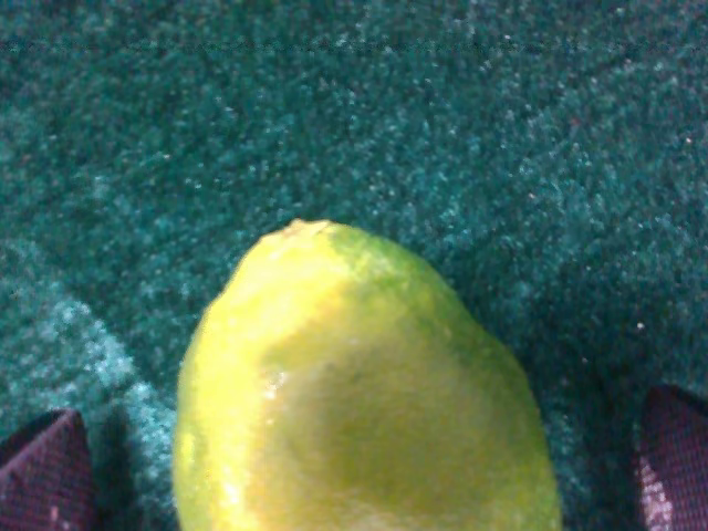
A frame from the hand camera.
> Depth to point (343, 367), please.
9.1 cm
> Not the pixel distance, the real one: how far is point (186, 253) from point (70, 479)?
5.0 cm
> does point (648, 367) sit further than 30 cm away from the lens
No
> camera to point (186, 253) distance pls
13.3 cm
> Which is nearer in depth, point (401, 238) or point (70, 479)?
Point (70, 479)
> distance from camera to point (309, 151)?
12.9 cm
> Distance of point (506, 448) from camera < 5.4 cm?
No
